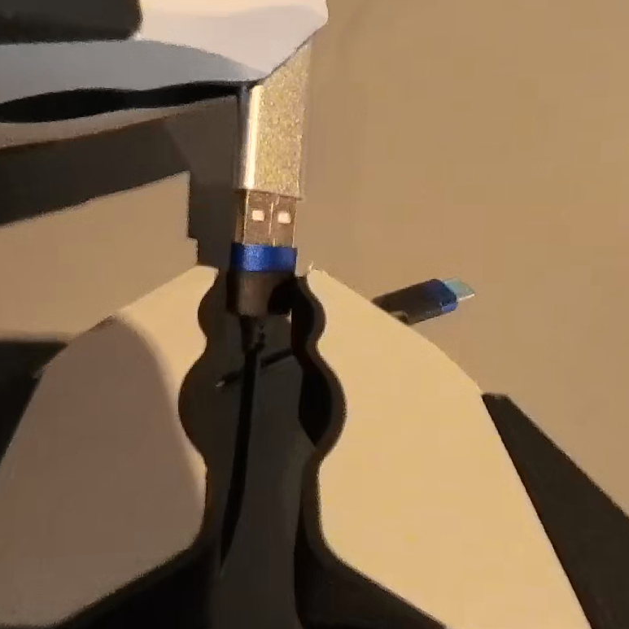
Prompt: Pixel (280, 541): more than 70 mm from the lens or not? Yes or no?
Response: Yes

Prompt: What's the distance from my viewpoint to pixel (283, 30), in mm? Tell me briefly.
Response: That's 121 mm.

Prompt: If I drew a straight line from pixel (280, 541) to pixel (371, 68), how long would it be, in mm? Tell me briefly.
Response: Approximately 136 mm.

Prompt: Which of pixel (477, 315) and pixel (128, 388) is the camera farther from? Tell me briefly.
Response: Pixel (477, 315), it's more distant.

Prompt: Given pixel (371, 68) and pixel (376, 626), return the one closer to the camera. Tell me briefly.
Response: Going with pixel (376, 626).

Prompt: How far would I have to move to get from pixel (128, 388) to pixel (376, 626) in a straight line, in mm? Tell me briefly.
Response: Roughly 46 mm in a straight line.

